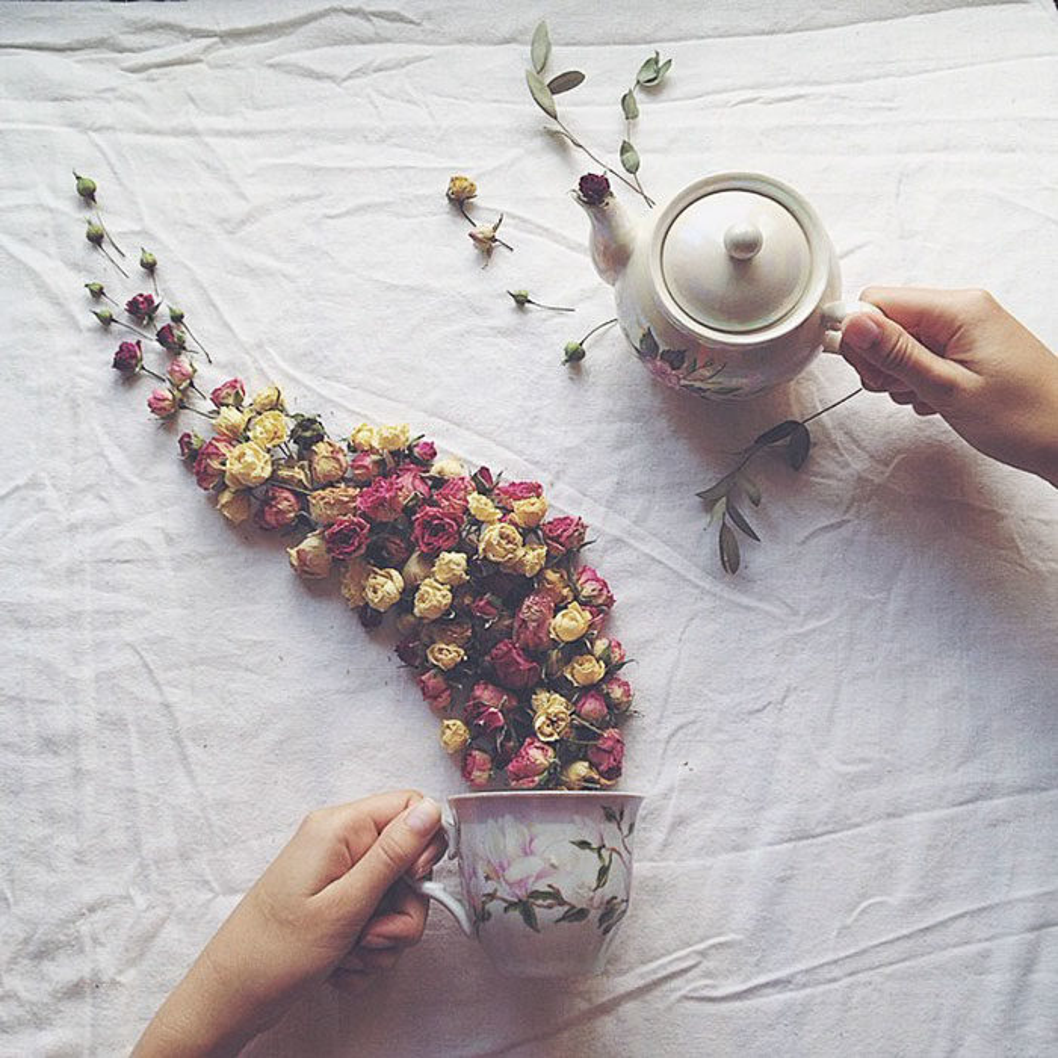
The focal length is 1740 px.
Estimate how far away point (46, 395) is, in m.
1.01
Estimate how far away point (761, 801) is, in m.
0.95
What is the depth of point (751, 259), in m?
0.88
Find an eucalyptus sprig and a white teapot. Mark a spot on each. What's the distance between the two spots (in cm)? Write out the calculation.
Eucalyptus sprig: at (576, 79), depth ≈ 101.3 cm
White teapot: at (723, 284), depth ≈ 88.3 cm
Difference across the image ≈ 15.5 cm
Depth difference = 101.3 − 88.3 = 13.0 cm
Total distance = √(difference across the image² + depth difference²) = √(15.5² + 13.0²) = 20.2 cm
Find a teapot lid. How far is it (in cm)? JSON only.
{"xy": [735, 260], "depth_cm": 87.9}
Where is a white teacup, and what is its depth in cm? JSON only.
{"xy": [541, 875], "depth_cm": 84.4}
